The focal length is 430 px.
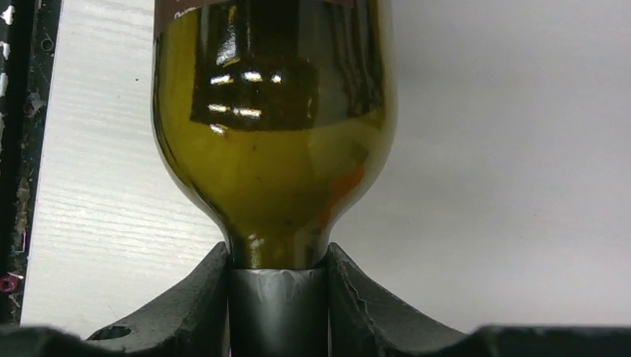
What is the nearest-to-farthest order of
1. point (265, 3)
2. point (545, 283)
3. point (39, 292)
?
1. point (265, 3)
2. point (39, 292)
3. point (545, 283)

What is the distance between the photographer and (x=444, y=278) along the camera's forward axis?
22.6 cm

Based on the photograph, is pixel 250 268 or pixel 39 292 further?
pixel 39 292

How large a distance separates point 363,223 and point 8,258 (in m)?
0.188

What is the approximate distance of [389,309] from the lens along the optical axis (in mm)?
87

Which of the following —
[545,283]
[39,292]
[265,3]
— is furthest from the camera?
[545,283]

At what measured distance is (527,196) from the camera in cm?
23.0

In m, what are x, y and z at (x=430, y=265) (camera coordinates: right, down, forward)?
(0.059, 0.045, 0.226)

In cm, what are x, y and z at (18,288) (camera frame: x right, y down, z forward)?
(-15.8, 5.9, 21.4)

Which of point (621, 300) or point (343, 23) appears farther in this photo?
point (621, 300)

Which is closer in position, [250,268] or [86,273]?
[250,268]

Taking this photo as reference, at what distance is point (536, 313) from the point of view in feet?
0.758

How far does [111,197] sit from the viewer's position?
0.691ft

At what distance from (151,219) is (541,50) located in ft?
0.712

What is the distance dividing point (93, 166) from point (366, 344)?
0.610 feet

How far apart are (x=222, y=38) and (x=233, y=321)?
0.236 ft

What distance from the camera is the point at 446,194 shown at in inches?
8.91

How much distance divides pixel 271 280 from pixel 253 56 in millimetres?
56

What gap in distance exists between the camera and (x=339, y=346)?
0.104 m

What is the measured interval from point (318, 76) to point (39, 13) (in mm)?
184

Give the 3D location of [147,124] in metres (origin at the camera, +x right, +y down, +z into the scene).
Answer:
(-0.085, -0.027, 0.212)

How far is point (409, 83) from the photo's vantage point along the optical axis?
0.224m

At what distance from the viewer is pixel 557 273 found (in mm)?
232
